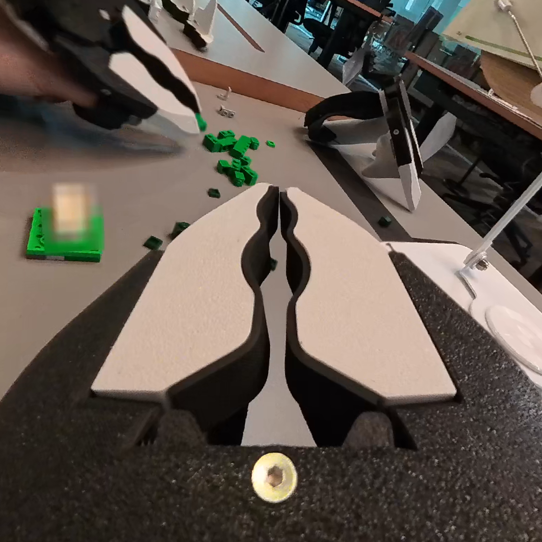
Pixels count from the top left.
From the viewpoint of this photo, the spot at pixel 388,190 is 43.9 centimetres away.
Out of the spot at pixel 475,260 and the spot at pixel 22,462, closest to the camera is the spot at pixel 22,462.
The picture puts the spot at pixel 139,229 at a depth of 22.7 centimetres.
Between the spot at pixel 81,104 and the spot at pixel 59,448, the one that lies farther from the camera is the spot at pixel 81,104.
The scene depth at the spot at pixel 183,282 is 8.7 centimetres.
